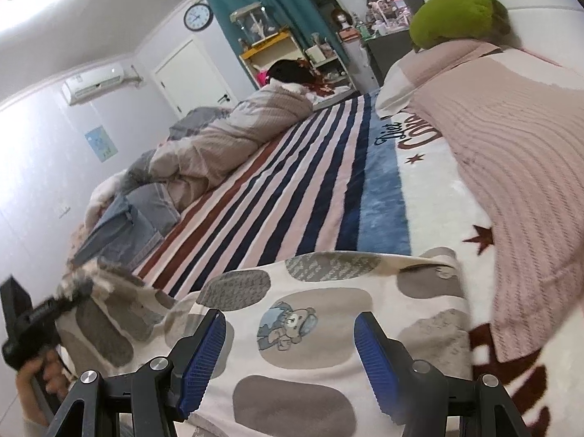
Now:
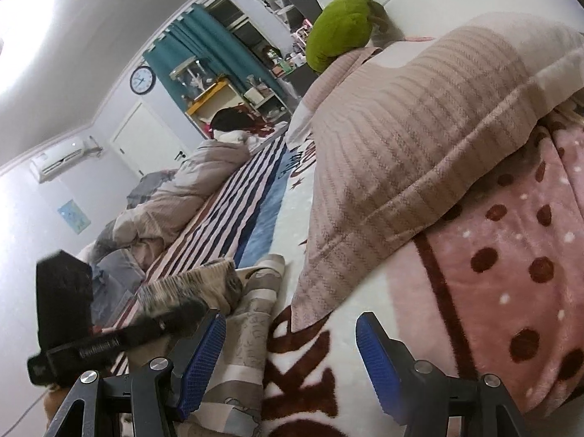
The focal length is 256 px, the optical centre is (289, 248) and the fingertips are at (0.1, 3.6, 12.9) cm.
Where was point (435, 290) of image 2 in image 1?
out of view
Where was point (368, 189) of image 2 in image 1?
out of view
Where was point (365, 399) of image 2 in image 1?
[567, 433]
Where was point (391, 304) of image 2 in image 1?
out of view
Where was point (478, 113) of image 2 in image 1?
out of view
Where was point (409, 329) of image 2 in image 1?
out of view
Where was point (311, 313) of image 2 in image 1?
[525, 342]
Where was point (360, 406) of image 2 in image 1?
out of view
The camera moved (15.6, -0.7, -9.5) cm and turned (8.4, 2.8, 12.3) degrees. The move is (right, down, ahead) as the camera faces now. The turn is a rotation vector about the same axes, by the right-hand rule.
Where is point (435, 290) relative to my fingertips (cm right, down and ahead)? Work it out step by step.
In image 1: out of view, so can't triangulate
Depth ~ 14.5 cm
Right of the camera ~ 9.5 cm
Down from the camera ~ 2.7 cm
Offset = (right, down, depth) - fingertips = (9.5, 2.7, 14.5) - (0.1, 3.6, 12.9) = (9.4, -0.9, 1.6) cm
Between the fingers? no
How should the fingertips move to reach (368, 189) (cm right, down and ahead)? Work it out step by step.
In image 1: out of view, so can't triangulate
Depth ~ 18.7 cm
Right of the camera ~ 6.1 cm
Down from the camera ~ -4.6 cm
Offset = (right, down, depth) - fingertips = (6.1, -4.6, 18.7) - (0.1, 3.6, 12.9) = (6.0, -8.2, 5.8) cm
Between the fingers? no
